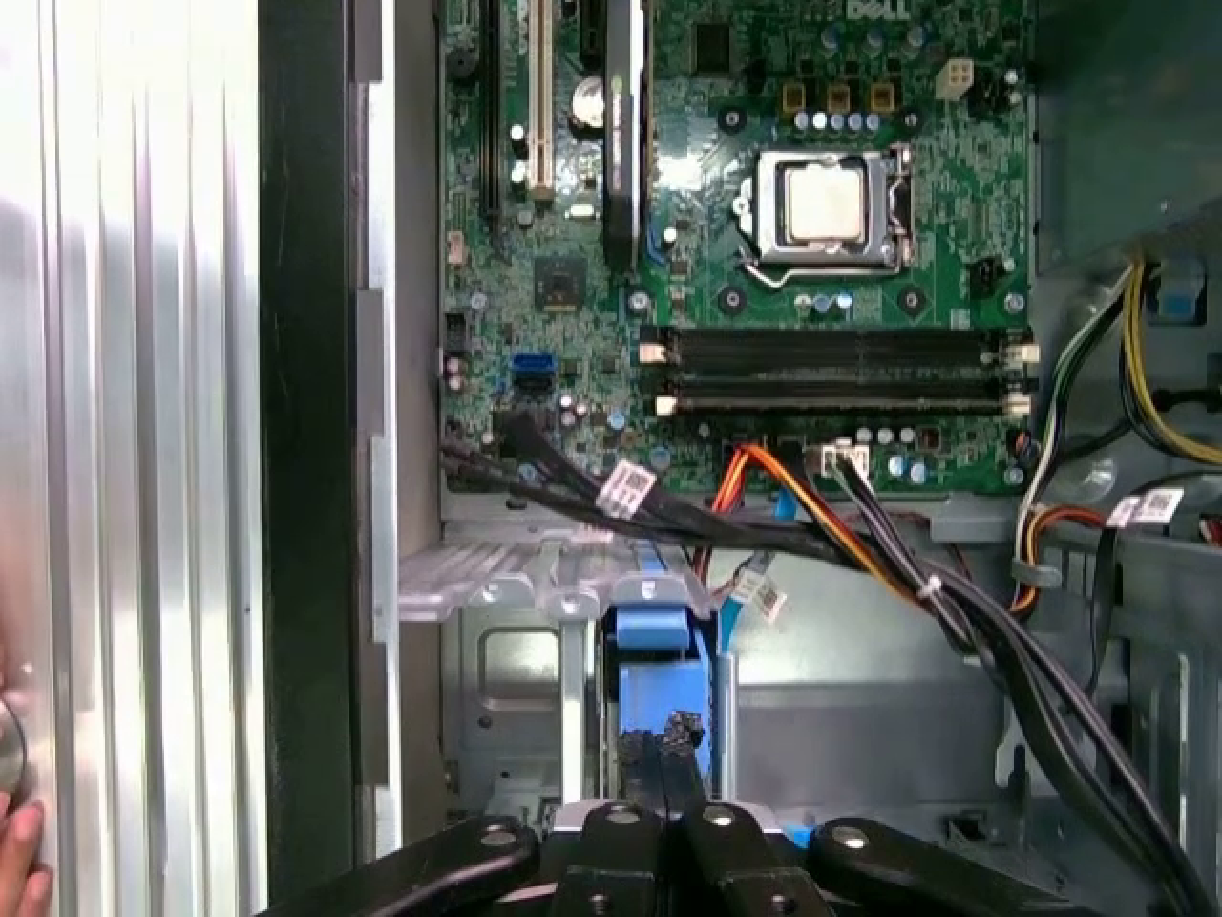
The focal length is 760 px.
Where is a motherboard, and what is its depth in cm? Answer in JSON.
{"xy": [736, 218], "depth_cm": 31.3}
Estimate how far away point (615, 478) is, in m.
0.242
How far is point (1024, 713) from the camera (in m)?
0.230
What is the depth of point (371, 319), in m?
0.161
